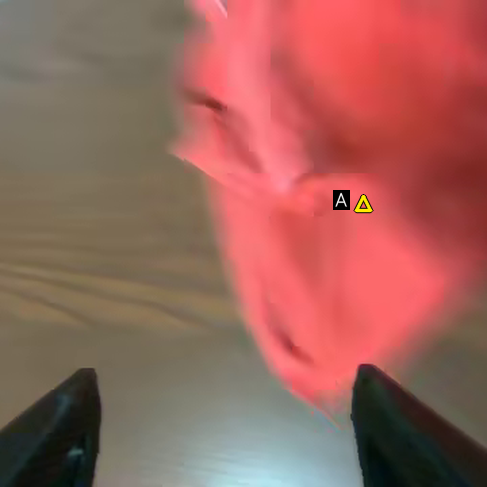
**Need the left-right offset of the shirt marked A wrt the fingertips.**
Laterally, the shirt marked A lies away from the gripper tips by 8.3 cm right.

